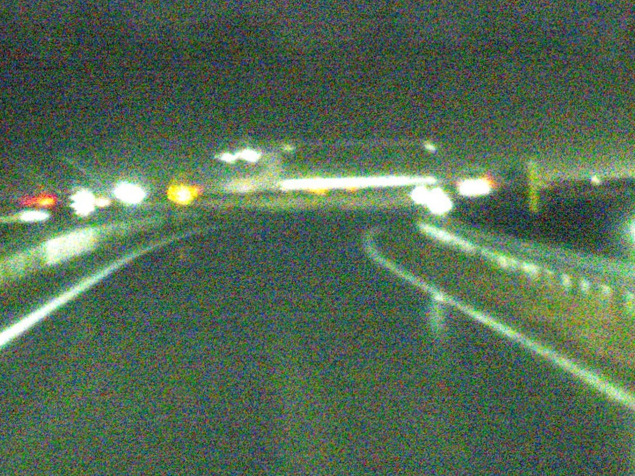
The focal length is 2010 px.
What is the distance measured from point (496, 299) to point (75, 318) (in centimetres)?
644

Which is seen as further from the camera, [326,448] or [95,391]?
[95,391]

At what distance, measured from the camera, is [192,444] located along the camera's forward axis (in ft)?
39.9

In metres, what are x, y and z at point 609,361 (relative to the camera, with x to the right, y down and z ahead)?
(2.56, 1.08, 17.75)

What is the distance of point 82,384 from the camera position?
49.3ft

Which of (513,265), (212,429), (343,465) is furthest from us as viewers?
(513,265)

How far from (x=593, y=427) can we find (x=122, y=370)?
4.83 meters

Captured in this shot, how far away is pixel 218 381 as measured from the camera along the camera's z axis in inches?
625

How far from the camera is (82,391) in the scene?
14.9 m

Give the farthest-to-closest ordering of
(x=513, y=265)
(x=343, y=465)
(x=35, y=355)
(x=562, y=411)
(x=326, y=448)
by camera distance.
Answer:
(x=513, y=265)
(x=35, y=355)
(x=562, y=411)
(x=326, y=448)
(x=343, y=465)

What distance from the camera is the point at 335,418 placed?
44.7 ft

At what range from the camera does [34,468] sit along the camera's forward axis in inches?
435

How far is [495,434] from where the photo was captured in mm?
12696

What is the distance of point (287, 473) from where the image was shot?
35.1 feet

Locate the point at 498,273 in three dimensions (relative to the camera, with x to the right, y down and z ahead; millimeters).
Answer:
(2758, 533, 30716)

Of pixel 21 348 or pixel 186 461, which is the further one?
pixel 21 348

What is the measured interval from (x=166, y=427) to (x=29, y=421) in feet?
3.51

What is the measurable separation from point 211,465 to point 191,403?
3061mm

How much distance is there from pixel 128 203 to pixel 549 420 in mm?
29238

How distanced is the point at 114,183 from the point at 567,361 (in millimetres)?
25476

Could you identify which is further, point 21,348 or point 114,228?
point 114,228

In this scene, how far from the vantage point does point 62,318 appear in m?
22.8

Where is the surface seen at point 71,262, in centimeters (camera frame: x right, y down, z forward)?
(-443, 43, 3619)
